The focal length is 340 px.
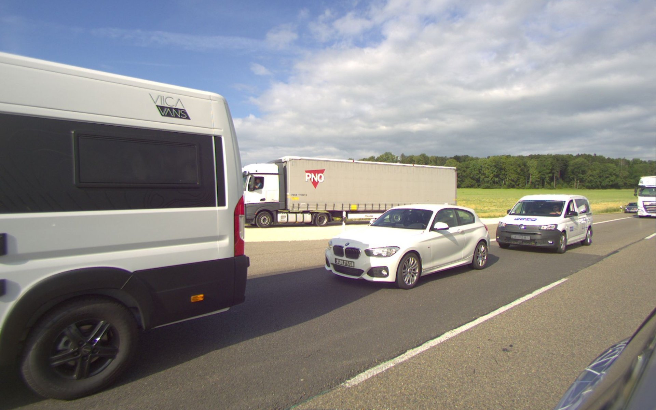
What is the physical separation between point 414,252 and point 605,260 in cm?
619

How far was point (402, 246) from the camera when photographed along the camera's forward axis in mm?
5684

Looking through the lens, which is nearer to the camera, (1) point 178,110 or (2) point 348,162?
(1) point 178,110

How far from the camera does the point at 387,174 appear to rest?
75.6ft

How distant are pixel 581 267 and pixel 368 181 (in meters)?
15.3

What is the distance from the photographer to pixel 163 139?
2950mm

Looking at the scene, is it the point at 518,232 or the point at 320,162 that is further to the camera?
the point at 320,162

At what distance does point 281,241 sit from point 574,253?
927 cm

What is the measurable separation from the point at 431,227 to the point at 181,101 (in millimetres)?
4887

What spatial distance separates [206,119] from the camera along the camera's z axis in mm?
3244

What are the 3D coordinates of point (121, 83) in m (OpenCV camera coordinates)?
(-1.67, -0.94, 2.81)

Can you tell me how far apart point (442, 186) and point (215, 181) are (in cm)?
2409

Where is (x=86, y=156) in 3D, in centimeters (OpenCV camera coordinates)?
(-288, -52, 412)

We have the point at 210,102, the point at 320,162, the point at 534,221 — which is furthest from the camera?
the point at 320,162

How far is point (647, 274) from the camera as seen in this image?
22.8 ft

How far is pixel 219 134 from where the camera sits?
3.31 m

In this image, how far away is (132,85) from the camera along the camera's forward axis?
9.42 ft

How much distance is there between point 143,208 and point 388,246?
3.85 m

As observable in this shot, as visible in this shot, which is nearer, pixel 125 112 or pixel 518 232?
pixel 125 112

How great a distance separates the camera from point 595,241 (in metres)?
12.9

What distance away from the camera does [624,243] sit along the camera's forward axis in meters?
12.1

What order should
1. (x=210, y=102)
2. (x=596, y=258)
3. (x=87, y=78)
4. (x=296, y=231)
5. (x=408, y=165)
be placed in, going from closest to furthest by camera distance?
(x=87, y=78), (x=210, y=102), (x=596, y=258), (x=296, y=231), (x=408, y=165)

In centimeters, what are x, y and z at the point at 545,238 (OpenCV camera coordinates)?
(642, 105, 982)
